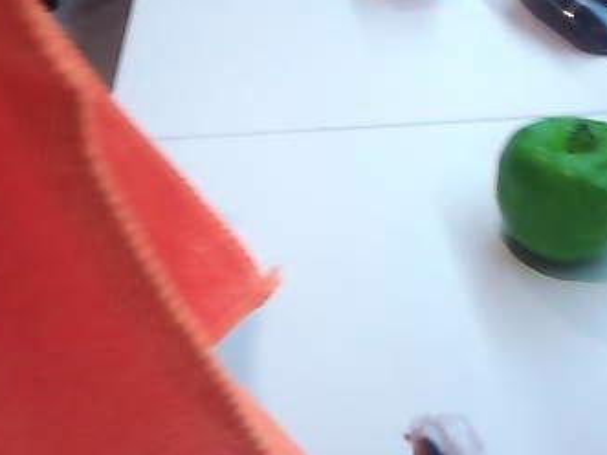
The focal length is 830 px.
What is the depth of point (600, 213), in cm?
43.6
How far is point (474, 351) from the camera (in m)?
0.43
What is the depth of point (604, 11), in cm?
67.6
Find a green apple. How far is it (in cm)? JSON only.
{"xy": [571, 188], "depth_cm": 43.5}
